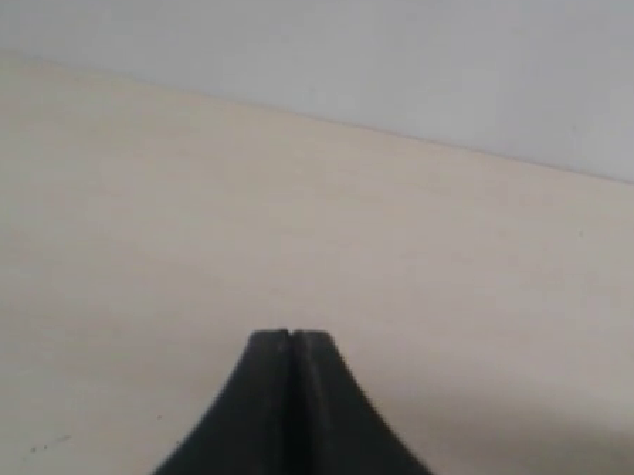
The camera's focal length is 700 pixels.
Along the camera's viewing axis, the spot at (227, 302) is 17 inches out.
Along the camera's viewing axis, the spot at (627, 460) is 16 inches out.
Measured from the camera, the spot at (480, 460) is 15 inches away.
